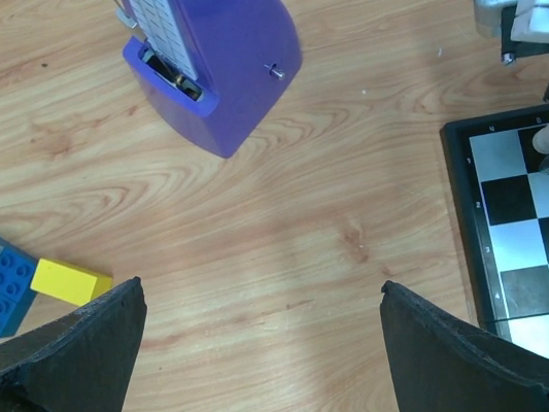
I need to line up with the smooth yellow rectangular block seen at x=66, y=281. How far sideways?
0.149 metres left
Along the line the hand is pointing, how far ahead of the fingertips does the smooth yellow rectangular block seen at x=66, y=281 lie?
around 0.103 metres
